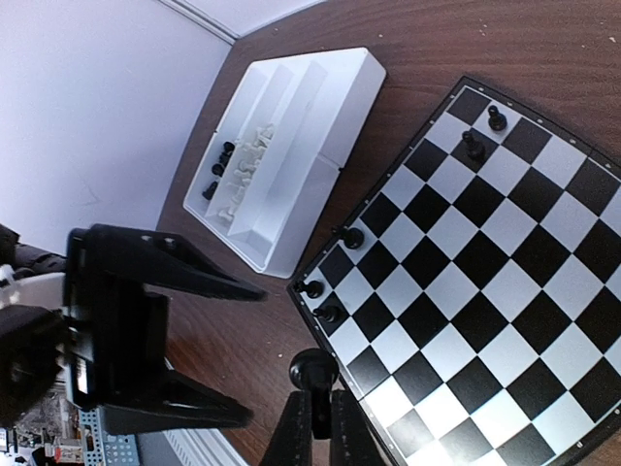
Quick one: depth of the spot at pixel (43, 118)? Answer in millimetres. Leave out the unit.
509

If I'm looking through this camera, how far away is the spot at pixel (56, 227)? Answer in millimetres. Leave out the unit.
574

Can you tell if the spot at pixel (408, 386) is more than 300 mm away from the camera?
No.

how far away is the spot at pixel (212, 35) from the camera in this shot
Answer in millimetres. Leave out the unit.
744

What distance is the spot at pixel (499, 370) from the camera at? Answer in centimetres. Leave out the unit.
18.4

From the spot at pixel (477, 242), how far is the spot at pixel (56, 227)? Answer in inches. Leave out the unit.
30.6

